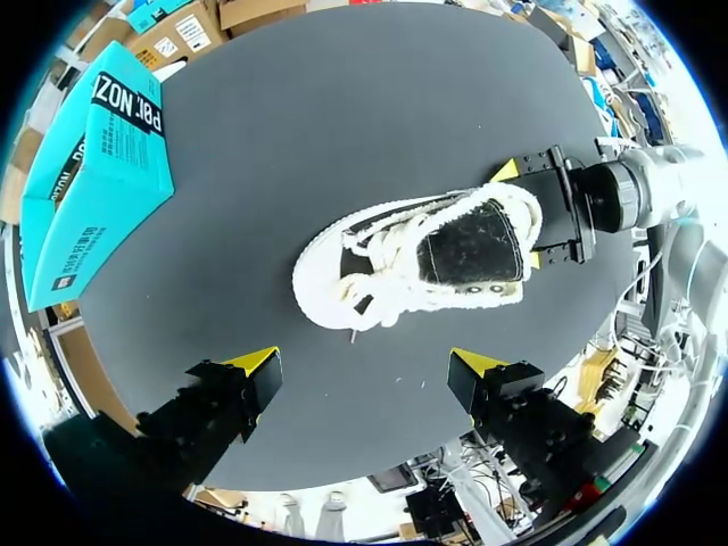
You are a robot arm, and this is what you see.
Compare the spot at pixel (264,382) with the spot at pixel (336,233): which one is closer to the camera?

spot at pixel (264,382)

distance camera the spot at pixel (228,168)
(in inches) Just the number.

8.4

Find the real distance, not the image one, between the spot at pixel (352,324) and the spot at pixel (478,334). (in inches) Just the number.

6.5

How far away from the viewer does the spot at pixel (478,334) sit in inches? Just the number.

10.3

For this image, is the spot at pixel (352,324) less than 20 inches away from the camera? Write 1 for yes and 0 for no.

1

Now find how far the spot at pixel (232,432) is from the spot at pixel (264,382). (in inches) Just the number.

1.2

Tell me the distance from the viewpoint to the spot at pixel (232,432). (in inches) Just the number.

2.2

